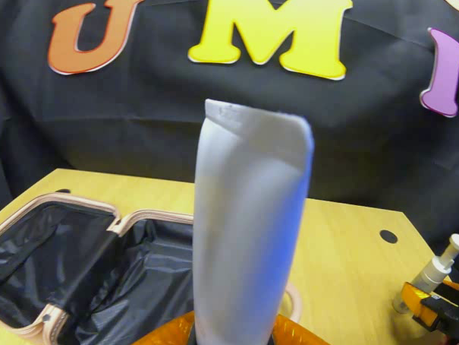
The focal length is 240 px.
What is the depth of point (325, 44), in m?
0.368
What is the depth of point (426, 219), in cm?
61.8
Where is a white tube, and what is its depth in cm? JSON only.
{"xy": [255, 152], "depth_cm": 5.7}
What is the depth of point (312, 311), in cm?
32.3
